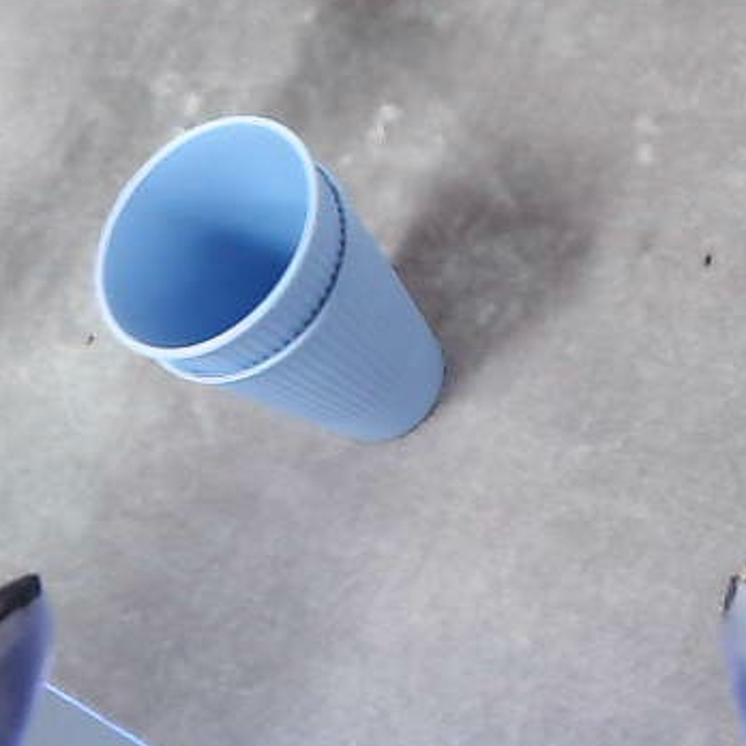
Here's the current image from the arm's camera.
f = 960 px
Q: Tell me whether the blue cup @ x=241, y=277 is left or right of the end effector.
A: left
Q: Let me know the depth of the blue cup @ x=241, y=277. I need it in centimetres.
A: 35.9
